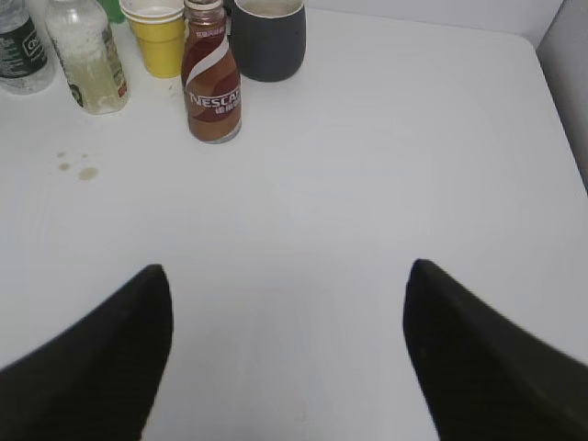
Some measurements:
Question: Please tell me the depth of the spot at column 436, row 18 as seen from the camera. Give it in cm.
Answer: 63.3

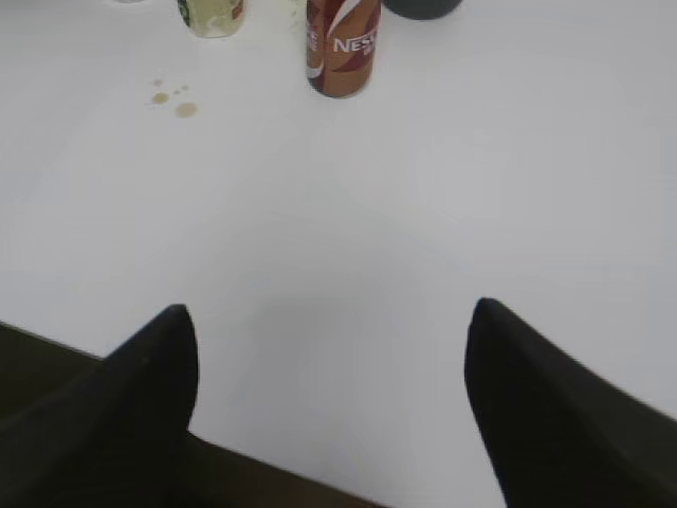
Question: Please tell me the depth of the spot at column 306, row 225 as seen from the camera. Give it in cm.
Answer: 37.8

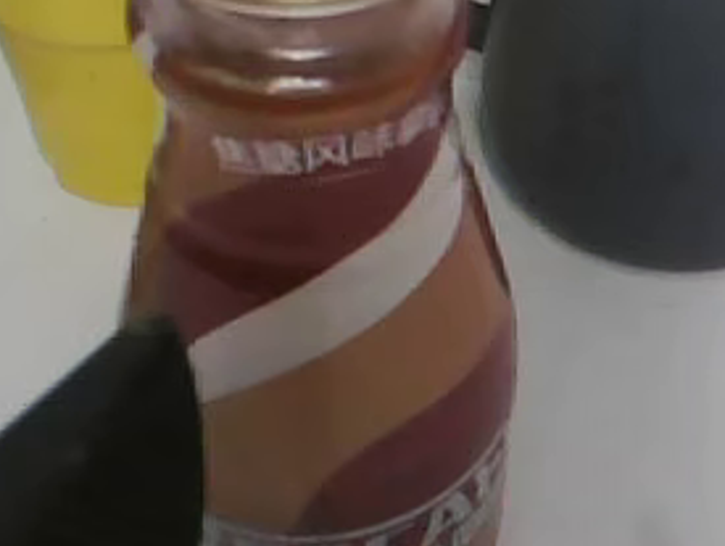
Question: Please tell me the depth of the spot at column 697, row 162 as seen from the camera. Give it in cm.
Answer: 24.9

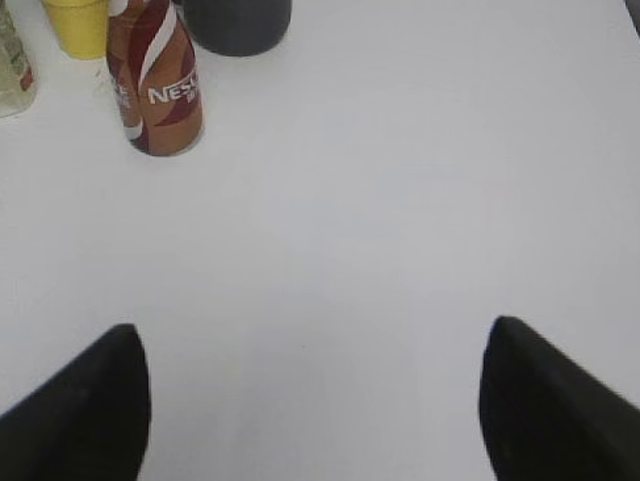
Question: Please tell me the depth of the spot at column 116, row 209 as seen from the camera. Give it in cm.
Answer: 43.1

